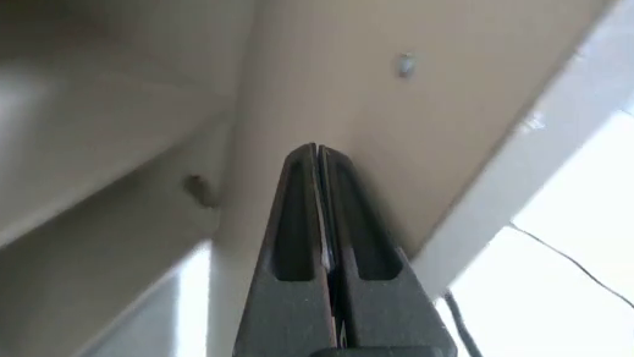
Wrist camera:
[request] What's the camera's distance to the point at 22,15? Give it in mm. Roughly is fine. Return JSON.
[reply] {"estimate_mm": 463}
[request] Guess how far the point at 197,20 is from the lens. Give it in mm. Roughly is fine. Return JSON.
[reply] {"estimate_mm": 456}
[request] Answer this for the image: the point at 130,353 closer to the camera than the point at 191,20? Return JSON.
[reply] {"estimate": false}
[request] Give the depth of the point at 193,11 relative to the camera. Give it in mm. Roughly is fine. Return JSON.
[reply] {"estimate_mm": 453}
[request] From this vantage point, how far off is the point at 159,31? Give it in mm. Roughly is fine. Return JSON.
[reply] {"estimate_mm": 482}
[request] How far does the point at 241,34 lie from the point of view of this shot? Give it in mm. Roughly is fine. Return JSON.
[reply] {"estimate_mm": 443}
